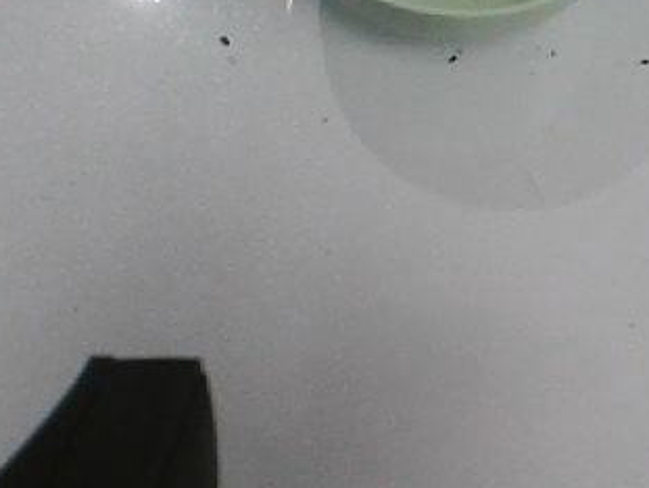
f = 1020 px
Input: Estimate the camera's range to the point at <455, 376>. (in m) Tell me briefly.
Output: The depth is 0.339 meters.
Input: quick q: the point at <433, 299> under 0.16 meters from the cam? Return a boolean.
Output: false
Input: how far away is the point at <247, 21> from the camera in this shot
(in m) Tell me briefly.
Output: Estimated at 0.382 meters.
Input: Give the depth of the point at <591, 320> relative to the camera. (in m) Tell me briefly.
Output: About 0.342 meters.
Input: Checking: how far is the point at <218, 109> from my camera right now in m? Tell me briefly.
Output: Roughly 0.372 meters from the viewpoint.
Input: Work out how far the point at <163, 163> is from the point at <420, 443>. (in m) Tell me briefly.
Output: It's about 0.130 meters.
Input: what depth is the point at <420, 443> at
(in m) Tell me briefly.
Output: Somewhere near 0.334 meters.
